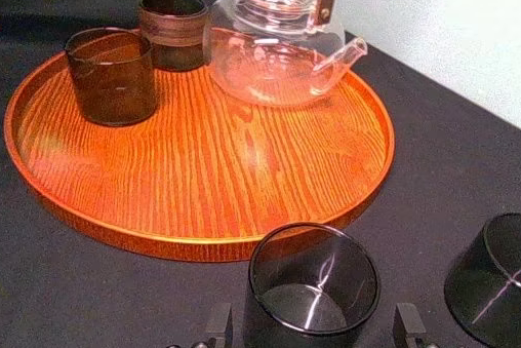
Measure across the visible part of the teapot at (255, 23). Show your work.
Real size: about 12.4 cm
Opposite edges: (207, 23), (339, 23)
Size in the image = 339 - 207 = 132 px
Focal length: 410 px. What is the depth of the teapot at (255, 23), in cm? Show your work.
Distance from the camera = focal length * real size / size in the image = 410 * 12.4 / 132 = 38.5 cm
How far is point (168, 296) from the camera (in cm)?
23.9
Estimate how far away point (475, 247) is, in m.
0.239
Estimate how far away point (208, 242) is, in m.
0.247
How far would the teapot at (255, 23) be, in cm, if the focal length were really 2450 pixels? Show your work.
Distance from the camera = focal length * real size / size in the image = 2450 * 12.4 / 132 = 230.2 cm
